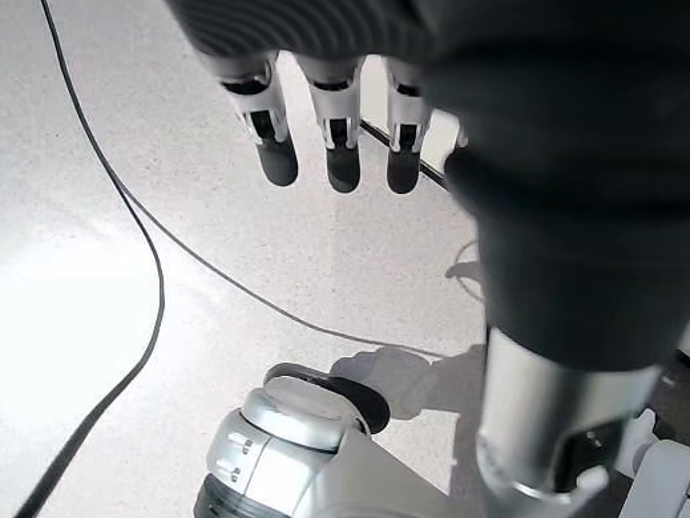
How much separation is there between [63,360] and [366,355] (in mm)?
427

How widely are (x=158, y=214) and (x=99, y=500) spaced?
40.7cm

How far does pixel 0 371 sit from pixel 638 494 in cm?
88.4

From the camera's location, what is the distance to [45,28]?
699mm

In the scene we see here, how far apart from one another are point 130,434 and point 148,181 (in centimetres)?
37.2

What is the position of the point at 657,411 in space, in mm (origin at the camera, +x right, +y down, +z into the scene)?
(519, 253, 634)

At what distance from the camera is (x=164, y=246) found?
2.067ft

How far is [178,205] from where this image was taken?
64.8 cm

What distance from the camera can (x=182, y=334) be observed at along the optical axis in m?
0.60

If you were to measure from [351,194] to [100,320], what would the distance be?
415 millimetres

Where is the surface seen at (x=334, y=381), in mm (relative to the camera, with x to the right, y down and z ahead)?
(-15, 181, 582)

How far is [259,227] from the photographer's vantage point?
64.8 centimetres

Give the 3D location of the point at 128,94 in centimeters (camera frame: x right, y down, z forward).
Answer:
(-33.3, -25.0, 68.2)

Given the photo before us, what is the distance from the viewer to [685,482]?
46.3 cm

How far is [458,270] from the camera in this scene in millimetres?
657

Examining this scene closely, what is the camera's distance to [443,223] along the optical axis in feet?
2.19

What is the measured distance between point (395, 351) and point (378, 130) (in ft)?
1.18

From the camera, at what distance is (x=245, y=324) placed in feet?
2.01
